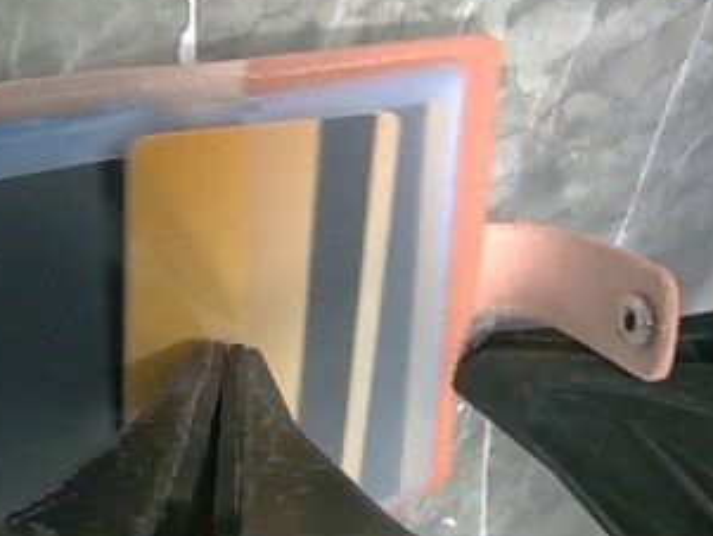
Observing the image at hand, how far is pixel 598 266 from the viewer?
0.612 ft

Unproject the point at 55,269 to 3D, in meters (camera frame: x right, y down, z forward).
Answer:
(-0.046, 0.000, 0.138)

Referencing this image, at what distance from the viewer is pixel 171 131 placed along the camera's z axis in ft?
0.470

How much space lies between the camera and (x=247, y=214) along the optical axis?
15.7 centimetres

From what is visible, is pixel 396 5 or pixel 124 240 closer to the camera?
pixel 124 240

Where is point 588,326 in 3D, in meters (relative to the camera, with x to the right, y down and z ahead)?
(0.046, 0.011, 0.189)

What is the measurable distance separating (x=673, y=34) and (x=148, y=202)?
5.51 inches

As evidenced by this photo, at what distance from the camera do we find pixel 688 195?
25.0 centimetres

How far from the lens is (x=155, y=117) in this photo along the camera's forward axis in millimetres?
141

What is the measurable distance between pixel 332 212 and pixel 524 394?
5.9 centimetres

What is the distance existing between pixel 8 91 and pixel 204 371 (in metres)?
0.049

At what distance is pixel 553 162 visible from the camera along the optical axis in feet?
0.691

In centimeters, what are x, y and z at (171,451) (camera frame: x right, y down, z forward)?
(-1.9, 1.9, 9.6)

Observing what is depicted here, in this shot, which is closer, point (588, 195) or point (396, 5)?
point (396, 5)

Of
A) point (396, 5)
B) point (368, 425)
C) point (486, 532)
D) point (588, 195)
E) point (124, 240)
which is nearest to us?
point (124, 240)

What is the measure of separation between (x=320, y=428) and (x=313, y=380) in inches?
0.47

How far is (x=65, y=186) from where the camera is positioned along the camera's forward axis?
135mm

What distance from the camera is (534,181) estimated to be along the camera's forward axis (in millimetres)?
209

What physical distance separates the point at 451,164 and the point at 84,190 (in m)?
0.077

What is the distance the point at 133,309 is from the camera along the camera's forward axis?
149 mm

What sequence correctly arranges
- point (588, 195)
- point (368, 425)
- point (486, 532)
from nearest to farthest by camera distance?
point (368, 425) < point (588, 195) < point (486, 532)

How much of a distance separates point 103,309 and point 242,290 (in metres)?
0.026

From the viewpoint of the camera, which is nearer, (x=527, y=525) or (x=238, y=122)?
(x=238, y=122)
